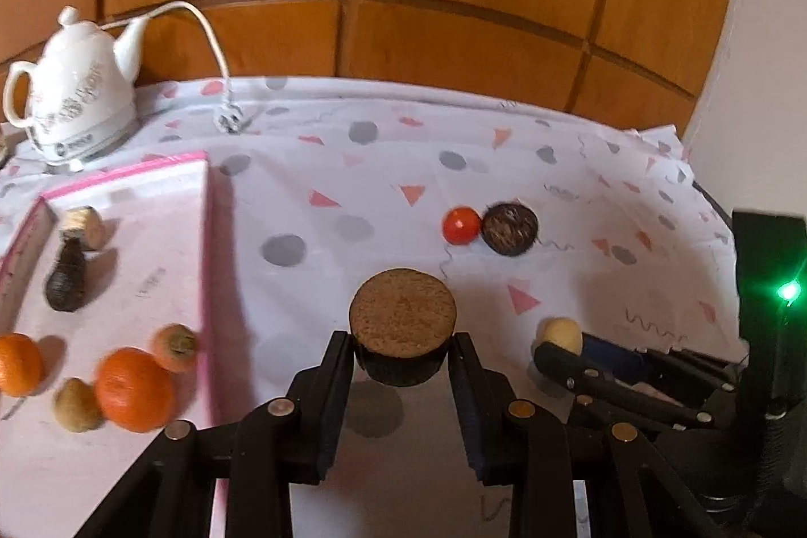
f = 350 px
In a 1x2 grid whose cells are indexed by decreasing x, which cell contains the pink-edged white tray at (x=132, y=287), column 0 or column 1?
Column 1

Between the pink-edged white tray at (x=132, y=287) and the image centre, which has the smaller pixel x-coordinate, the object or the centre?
The object

